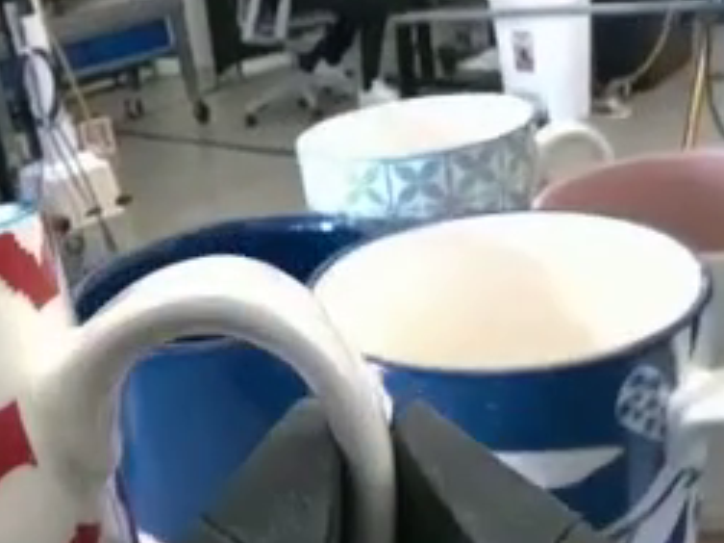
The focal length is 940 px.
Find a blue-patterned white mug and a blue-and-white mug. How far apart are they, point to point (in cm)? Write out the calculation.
Blue-patterned white mug: at (431, 157), depth ≈ 28.8 cm
Blue-and-white mug: at (520, 316), depth ≈ 18.5 cm
Difference across the image ≈ 4.5 cm
Depth difference = 28.8 − 18.5 = 10.3 cm
Distance = √(difference across the image² + depth difference²) = √(4.5² + 10.3²) = 11.2 cm
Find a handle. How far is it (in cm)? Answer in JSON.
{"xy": [206, 296], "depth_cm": 8.9}
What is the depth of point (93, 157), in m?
3.065
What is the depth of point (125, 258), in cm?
30.5
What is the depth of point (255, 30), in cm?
368.3
